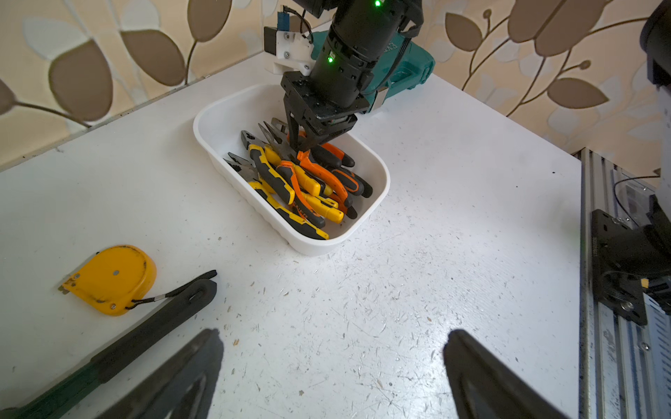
Moving the white storage box seen at column 234, row 114 away from the photo's centre by pulling: which side is the puller on, left or right? Answer: left
Which side of the image centre is crowded by the dark tool handle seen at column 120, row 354, left or right? Answer: left
If the gripper's shell got scuffed by the dark tool handle, which side, right or left in the camera's view, would the scuff most likely be on? Answer: left
